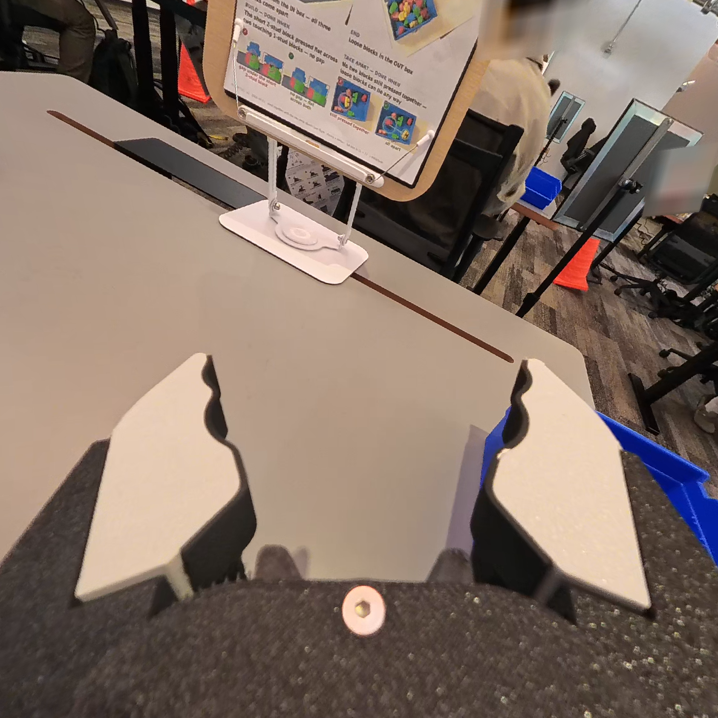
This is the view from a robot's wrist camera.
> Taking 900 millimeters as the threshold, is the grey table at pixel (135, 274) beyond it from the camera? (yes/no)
No
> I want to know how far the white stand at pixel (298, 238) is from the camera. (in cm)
The white stand at pixel (298, 238) sits about 59.7 centimeters away.
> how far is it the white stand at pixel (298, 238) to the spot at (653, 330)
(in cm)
Close to 387.8 centimeters.
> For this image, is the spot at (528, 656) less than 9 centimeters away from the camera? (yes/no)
Yes
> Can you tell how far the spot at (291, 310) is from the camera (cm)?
It's 47.3 centimeters away.
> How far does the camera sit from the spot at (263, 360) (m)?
0.395 meters.
